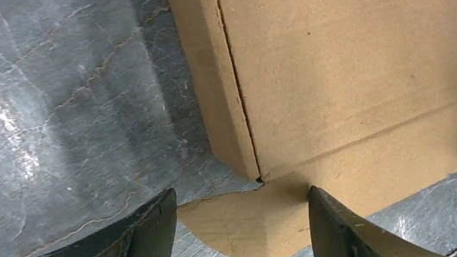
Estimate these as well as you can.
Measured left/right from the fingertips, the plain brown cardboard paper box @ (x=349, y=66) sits 4 centimeters to the right.
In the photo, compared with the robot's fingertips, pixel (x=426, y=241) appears lower.
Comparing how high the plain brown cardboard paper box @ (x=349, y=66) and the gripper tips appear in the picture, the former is higher.
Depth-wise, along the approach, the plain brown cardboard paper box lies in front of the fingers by 4 centimeters.
